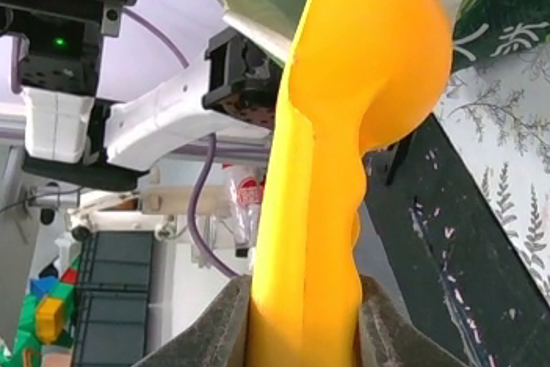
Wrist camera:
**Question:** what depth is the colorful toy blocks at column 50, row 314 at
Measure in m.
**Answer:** Depth: 2.680 meters.

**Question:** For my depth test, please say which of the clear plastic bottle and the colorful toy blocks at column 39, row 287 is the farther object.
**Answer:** The colorful toy blocks is farther.

